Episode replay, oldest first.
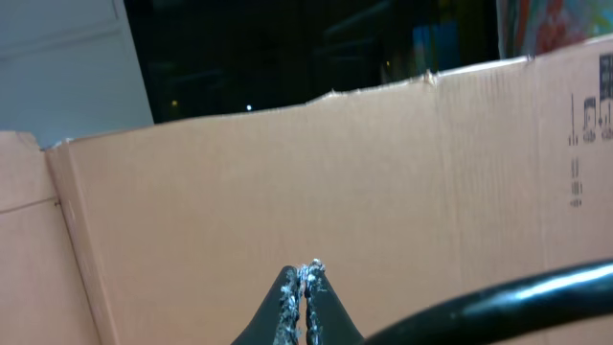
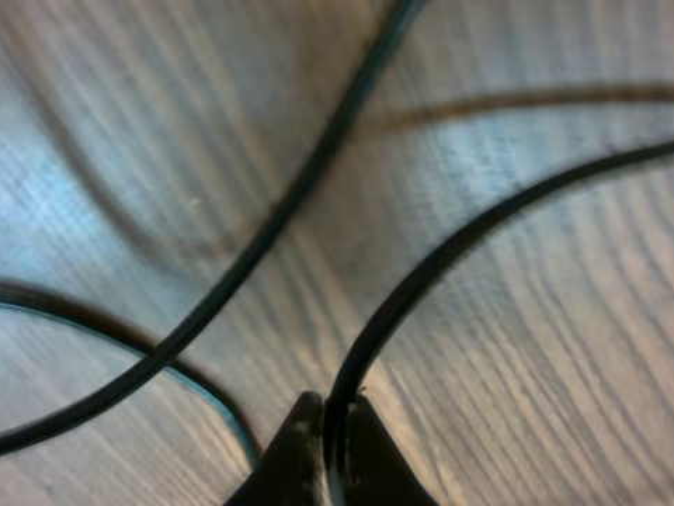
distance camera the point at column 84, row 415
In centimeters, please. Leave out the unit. 14.8
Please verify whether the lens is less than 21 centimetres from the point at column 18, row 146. yes
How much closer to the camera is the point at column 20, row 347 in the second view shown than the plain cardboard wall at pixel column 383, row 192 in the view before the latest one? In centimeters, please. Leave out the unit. 38.2
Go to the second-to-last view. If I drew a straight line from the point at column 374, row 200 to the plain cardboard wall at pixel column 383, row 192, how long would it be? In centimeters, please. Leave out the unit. 2.1
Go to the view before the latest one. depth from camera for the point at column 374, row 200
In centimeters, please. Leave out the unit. 52.2
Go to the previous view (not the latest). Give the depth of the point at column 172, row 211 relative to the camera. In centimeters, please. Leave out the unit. 57.1
